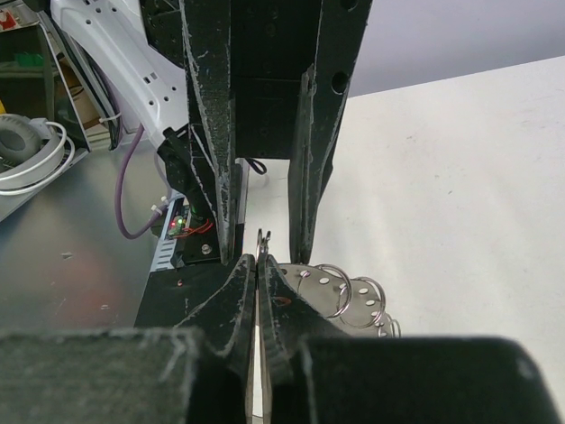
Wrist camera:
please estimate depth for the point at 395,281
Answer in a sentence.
The point at 395,281 is at a depth of 0.428 m.
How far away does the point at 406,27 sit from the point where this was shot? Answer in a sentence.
Looking through the camera, the point at 406,27 is about 0.706 m away.
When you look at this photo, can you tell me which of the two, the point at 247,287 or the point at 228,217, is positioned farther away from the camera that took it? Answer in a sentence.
From the camera's viewpoint, the farther of the point at 247,287 and the point at 228,217 is the point at 228,217.
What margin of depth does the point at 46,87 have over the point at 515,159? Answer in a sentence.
The camera's distance to the point at 46,87 is greater than its distance to the point at 515,159 by 0.247 m.
